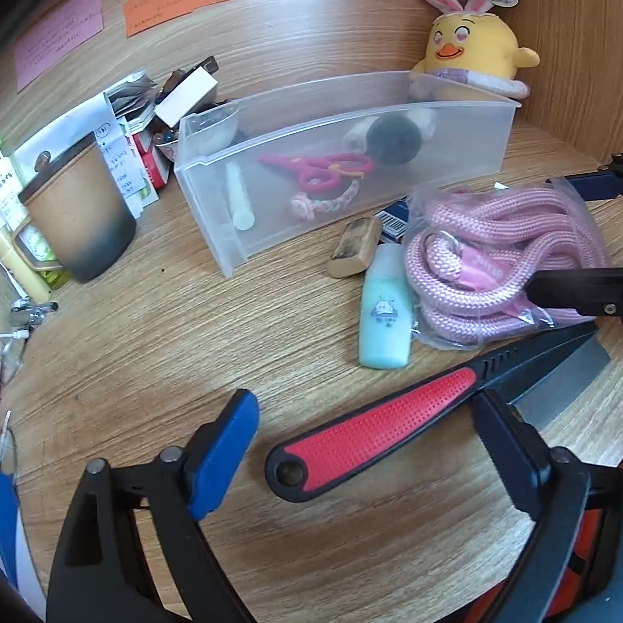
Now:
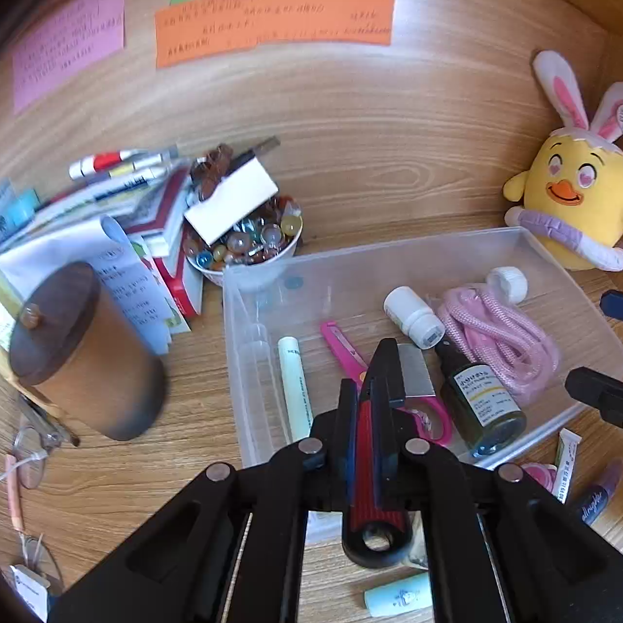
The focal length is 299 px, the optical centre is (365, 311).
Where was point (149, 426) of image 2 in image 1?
[115, 260]
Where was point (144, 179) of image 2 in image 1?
[129, 81]
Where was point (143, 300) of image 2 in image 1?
[122, 174]
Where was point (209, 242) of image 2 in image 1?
[171, 126]
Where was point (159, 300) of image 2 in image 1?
[134, 172]
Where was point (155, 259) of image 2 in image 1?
[133, 135]
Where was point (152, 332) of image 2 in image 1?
[129, 205]
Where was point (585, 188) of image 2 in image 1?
[463, 42]
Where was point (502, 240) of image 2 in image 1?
[394, 80]
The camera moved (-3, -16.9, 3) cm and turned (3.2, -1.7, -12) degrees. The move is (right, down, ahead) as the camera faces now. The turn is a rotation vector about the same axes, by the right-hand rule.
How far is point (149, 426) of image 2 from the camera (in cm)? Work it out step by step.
Match in image 1: (115, 260)
Lens distortion: too large to triangulate
Depth by eye ~ 17.3 cm
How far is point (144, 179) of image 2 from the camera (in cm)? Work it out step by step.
Match in image 1: (129, 81)
Lens distortion: too large to triangulate
Depth by eye ~ 13.7 cm
